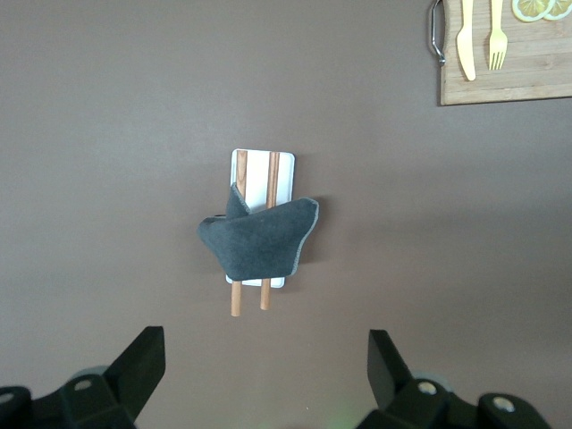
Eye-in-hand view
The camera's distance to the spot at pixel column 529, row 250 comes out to 23.8 in.
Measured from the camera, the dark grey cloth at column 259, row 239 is 18.7 in away.
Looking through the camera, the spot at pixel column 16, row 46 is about 22.5 in away.
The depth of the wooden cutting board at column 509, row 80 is 21.5 in.
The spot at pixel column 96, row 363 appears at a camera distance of 26.4 in.
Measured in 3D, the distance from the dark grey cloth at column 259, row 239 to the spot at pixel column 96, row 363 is 18.3 in.
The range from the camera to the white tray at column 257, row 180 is 21.4 in.
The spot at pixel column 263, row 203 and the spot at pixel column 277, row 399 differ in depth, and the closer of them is the spot at pixel column 263, row 203.
